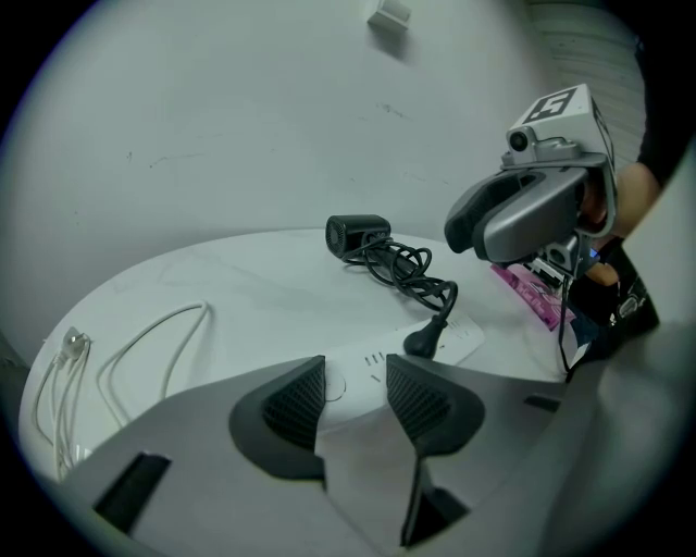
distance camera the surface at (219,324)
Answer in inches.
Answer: Roughly 5.9 in
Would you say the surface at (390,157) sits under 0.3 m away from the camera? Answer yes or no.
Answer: No
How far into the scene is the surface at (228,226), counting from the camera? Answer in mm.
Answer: Roughly 308 mm
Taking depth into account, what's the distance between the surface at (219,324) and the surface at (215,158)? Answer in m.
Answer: Roughly 0.313 m
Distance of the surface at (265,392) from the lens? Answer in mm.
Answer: Roughly 50 mm
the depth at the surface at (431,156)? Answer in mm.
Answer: Roughly 392 mm
